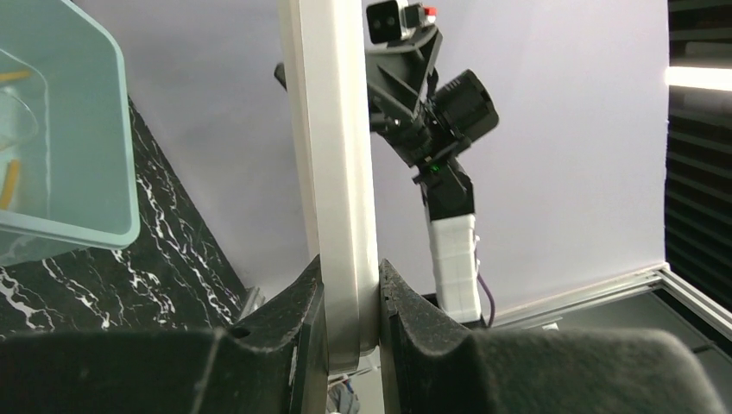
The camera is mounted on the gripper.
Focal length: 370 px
How far off is the spot at 657,231 from whoever took this picture? Use centimeters. Reply in plain English.
Somewhere near 87 cm.
How far away does the spot at 609,109 sit from the point where this was shot? Use centimeters. Reply in plain English.
I'd estimate 75 cm.
What's the distance to the spot at 139,159 from the camera position? Use centimeters. Reply in plain English.
66 cm.
What's the range from the camera to the spot at 190,146? Use centimeters. Reply in plain English.
Around 76 cm.
Find the distance between the spot at 609,109 and the spot at 190,146. Use centimeters. Reply in plain English.
86 cm
Depth ordering question: the spot at 198,150 in front of the spot at 318,322 relative to the camera?
Nope
From the camera, how far is the spot at 585,149? Use centimeters. Reply in plain English.
It's about 78 cm away.
How far is the spot at 139,159 to the spot at 585,149? Use centimeters. Reply in plain English.
roughly 88 cm
